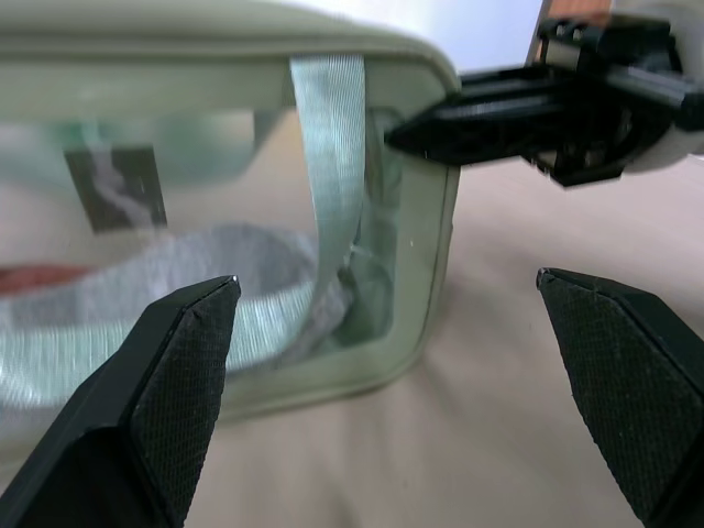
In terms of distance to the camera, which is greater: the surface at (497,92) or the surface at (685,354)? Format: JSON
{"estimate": "surface at (497,92)"}
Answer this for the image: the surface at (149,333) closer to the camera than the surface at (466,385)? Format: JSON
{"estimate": true}
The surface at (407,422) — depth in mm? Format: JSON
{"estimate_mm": 189}
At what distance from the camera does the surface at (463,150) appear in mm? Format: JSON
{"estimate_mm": 158}
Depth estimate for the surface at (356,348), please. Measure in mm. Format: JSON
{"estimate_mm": 207}
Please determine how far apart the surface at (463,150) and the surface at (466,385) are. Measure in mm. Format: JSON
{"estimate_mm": 113}
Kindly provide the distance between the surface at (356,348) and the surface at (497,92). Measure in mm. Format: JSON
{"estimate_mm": 125}
